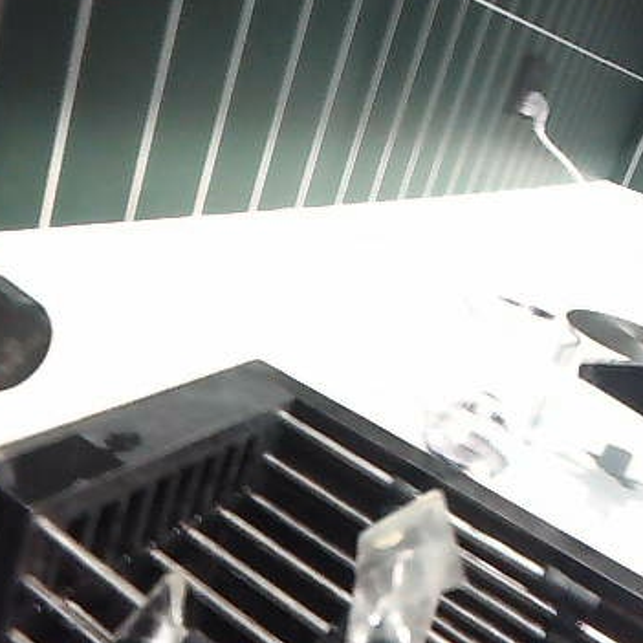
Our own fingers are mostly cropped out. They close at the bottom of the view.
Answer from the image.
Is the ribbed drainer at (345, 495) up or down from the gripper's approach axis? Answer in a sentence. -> The gripper should go down.
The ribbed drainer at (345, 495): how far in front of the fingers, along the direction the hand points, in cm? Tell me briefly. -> About 32.6 centimetres.
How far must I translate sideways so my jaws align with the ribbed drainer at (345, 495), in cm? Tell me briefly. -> Looks like 0.8 centimetres right.
